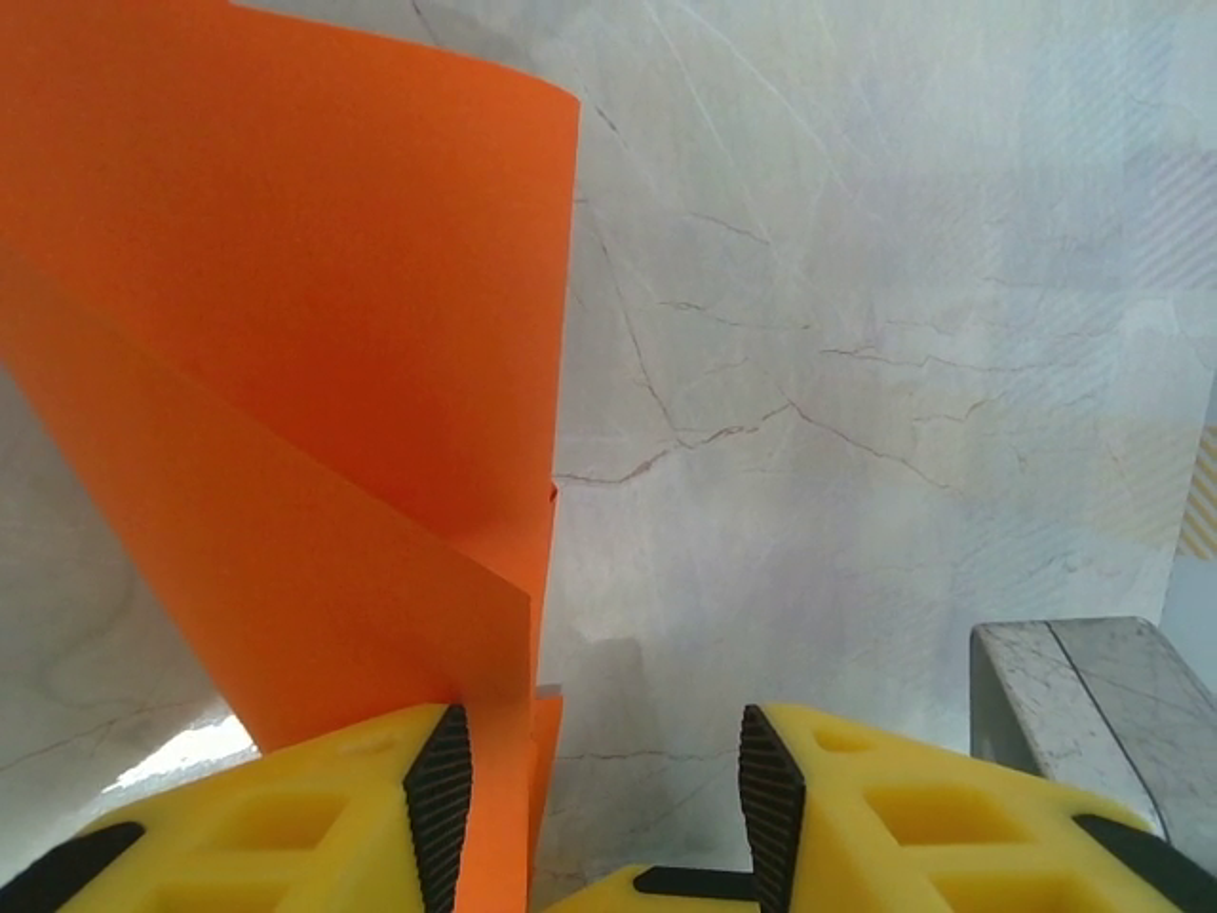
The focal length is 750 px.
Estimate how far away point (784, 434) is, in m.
0.170
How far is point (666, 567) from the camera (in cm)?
15.2
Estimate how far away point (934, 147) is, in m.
0.189
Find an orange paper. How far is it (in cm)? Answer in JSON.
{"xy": [286, 229], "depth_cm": 9.4}
